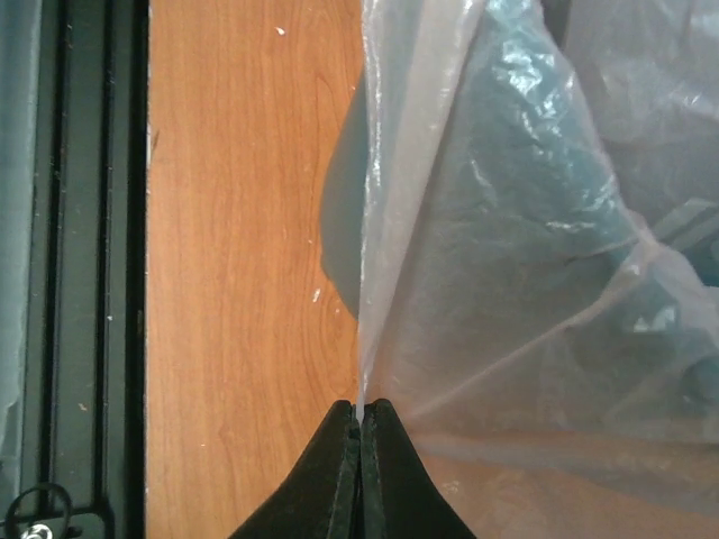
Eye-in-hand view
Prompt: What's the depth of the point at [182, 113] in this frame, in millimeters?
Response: About 318 millimeters

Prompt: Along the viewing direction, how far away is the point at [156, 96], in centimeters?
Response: About 31.5 centimeters

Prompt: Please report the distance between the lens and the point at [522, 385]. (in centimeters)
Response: About 24.3 centimeters

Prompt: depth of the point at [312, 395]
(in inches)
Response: About 12.3 inches

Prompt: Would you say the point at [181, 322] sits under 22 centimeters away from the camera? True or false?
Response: False

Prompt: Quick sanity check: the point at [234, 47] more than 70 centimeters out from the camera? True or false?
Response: False

